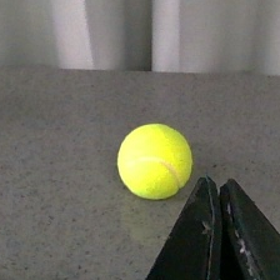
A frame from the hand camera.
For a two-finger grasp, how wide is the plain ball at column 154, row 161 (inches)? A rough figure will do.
3 in.
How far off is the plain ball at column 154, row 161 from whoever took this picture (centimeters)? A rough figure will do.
43 cm.
